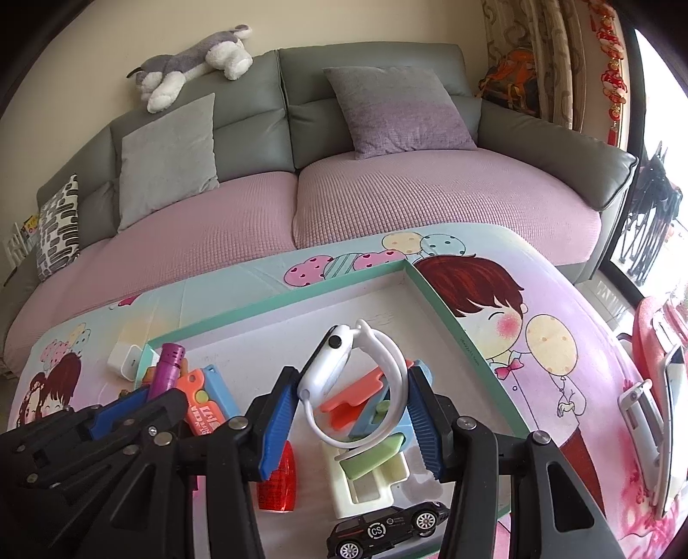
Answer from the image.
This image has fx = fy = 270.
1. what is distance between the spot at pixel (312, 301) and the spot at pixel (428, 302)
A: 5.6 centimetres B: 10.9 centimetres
B: 10.9 centimetres
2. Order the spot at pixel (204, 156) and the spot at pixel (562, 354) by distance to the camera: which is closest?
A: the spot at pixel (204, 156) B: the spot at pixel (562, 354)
B: the spot at pixel (562, 354)
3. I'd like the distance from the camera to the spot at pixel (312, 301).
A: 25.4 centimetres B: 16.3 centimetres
A: 25.4 centimetres
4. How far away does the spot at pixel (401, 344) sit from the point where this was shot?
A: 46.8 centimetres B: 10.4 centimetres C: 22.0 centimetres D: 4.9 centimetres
C: 22.0 centimetres
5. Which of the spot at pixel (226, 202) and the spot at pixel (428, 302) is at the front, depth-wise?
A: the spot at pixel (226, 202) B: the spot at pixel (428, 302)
B: the spot at pixel (428, 302)
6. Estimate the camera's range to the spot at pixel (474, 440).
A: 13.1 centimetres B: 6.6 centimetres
B: 6.6 centimetres
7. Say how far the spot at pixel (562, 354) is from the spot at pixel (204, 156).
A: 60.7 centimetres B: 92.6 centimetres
B: 92.6 centimetres
